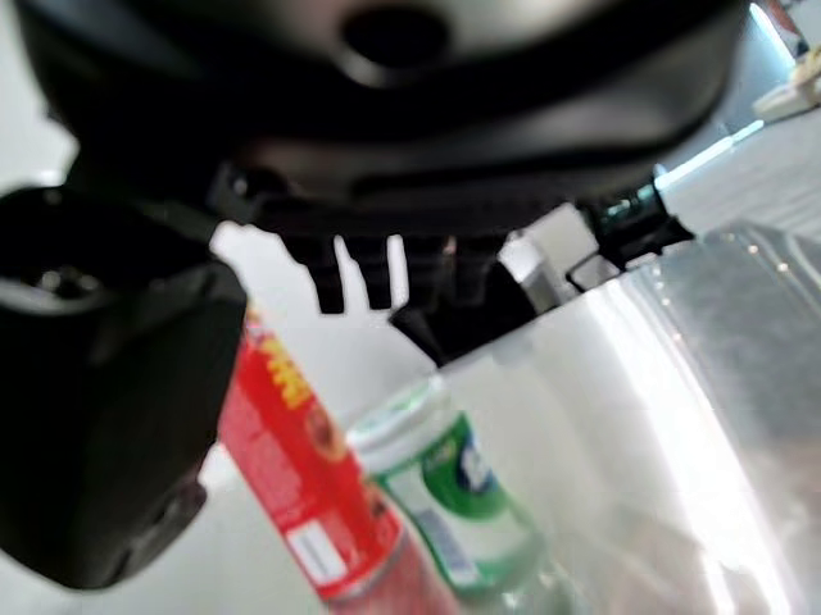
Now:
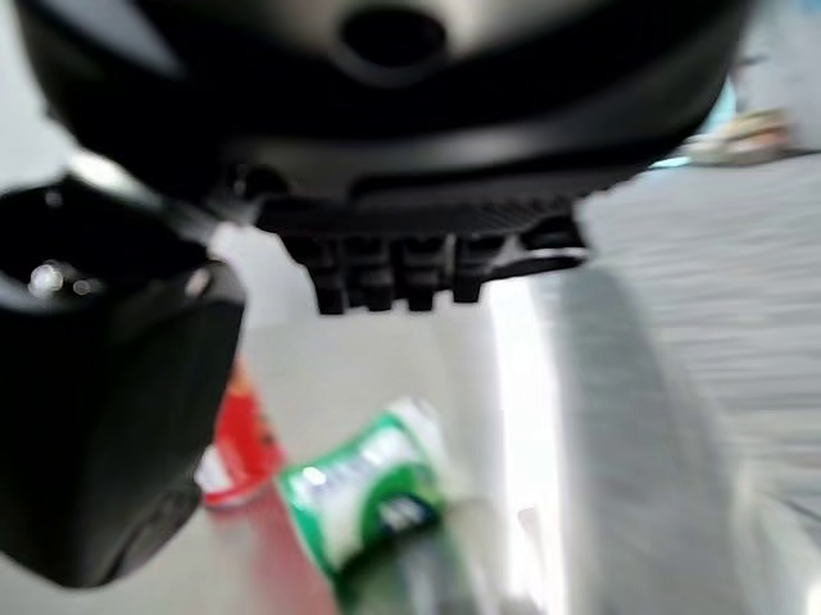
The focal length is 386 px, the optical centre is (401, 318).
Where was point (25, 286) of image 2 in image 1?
on the gripper
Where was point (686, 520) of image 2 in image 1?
out of view
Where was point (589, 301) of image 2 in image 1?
[721, 254]
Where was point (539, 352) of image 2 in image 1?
[680, 323]
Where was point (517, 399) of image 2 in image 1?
[674, 377]
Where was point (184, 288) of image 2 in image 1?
on the gripper
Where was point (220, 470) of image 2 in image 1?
[329, 553]
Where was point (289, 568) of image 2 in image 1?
out of view
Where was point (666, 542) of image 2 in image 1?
out of view
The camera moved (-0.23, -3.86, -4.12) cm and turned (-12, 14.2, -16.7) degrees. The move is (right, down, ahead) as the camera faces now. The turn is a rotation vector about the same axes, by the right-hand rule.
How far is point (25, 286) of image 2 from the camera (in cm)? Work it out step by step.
In image 1: it moves with the camera, so can't triangulate
Depth by eye ≈ 5.1 cm
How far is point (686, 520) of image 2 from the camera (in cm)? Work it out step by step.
In image 1: out of view, so can't triangulate
Depth by eye ≈ 14.8 cm
